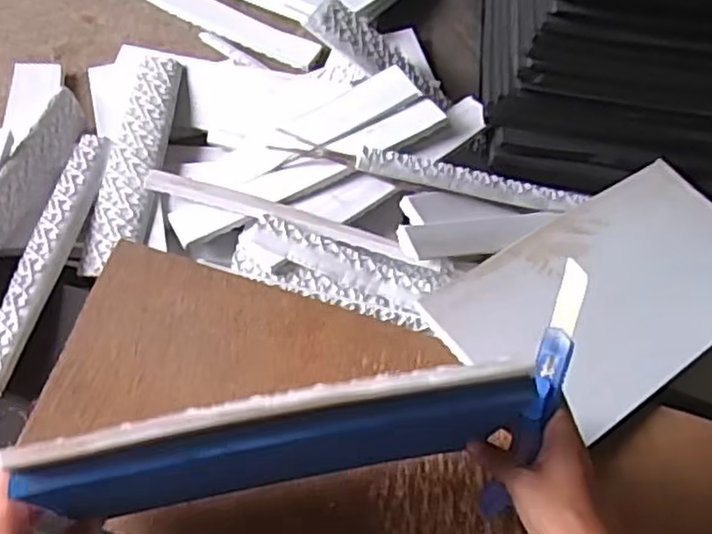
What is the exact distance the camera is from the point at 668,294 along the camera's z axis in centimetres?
61.7

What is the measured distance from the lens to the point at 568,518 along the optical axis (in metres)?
0.409

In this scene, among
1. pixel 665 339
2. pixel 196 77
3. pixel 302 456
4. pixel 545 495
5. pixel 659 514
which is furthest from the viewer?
pixel 196 77

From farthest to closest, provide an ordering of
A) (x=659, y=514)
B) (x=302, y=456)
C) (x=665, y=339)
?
(x=665, y=339), (x=659, y=514), (x=302, y=456)

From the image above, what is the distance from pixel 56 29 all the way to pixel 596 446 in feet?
2.421

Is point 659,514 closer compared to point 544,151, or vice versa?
point 659,514

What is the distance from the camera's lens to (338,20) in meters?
0.710

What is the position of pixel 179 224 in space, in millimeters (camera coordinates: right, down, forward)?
(-169, -40, 645)

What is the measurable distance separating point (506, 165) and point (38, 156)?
46.0cm

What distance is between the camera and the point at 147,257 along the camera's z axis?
1.945ft

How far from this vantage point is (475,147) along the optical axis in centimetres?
73.5

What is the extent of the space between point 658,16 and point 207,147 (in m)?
0.428

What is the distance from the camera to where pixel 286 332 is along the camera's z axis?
22.52 inches

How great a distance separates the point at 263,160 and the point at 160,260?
153 millimetres

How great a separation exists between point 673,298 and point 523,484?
0.268 m

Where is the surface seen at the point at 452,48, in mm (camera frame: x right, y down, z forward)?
(111, -257, 829)

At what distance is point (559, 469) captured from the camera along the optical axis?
428 millimetres

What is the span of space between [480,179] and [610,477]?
0.283 m

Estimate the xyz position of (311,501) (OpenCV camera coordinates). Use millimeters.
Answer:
(-34, 172, 509)

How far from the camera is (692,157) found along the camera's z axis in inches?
27.66

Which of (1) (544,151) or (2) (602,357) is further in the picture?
(1) (544,151)

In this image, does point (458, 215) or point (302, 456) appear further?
point (458, 215)

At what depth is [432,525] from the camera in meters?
0.516
